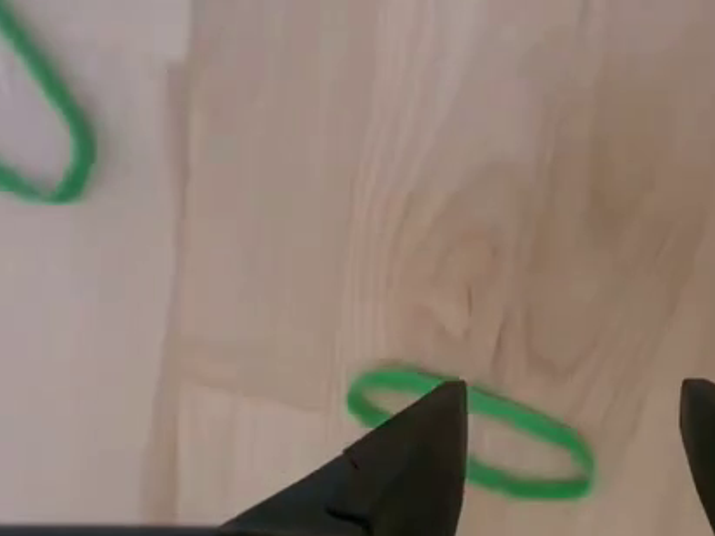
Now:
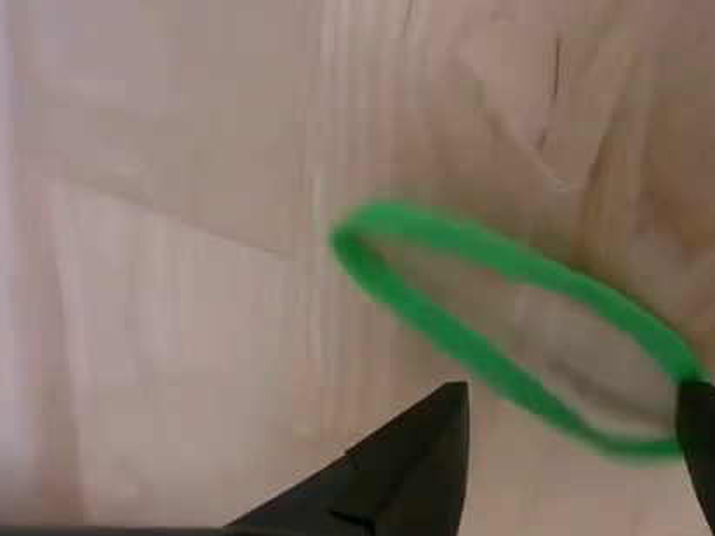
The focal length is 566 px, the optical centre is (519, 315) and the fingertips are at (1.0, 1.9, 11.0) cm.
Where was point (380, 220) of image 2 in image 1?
[377, 384]
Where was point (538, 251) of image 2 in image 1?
[474, 390]
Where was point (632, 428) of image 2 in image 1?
[547, 476]
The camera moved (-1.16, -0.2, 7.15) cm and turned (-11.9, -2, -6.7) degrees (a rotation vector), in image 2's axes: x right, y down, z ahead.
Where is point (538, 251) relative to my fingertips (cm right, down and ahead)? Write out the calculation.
Same point in image 1: (474, 390)
Lens distortion: small
Without the rotation = (474, 390) rotated by (11.9, 2, 6.7) degrees = (493, 268)
Shift in x = 493 - 538 = -45 px
Pixels from centre = 493 - 519 = -26 px
Depth = (focal length × move right - pixels from centre × move ahead) / shift = (566 × (-1.16) - (-26) × 7.15) / (-45) = (-656.56 - (-185.9)) / (-45) = -470.66 / (-45) = 10.5 cm
Right of the camera = (x - centre x) × depth / focal length = (538 - 519) × 10.5 / 566 = 0.4 cm
Down from the camera = (y - centre y) × depth / focal length = (251 - 315) × 10.5 / 566 = -1.2 cm
Offset = (right, down, depth) - fingertips = (0.4, -1.2, 10.5) - (1.0, 1.9, 11.0) = (-0.6, -3.1, -0.5) cm
Between the fingers? no
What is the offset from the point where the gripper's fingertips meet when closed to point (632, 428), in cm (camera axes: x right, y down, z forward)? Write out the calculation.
Same point in image 1: (547, 476)
Lens distortion: small
Without the rotation = (547, 476) rotated by (11.9, 2, 6.7) degrees = (554, 358)
Shift in x = 554 - 632 = -78 px
Pixels from centre = 554 - 519 = 35 px
Depth = (focal length × move right - pixels from centre × move ahead) / shift = (566 × (-1.16) - 35 × 7.15) / (-78) = (-656.56 - 250.25) / (-78) = -906.81 / (-78) = 11.6 cm
Right of the camera = (x - centre x) × depth / focal length = (632 - 519) × 11.6 / 566 = 2.3 cm
Down from the camera = (y - centre y) × depth / focal length = (428 - 315) × 11.6 / 566 = 2.3 cm
Offset = (right, down, depth) - fingertips = (2.3, 2.3, 11.6) - (1.0, 1.9, 11.0) = (1.3, 0.4, 0.6) cm
Between the fingers? yes
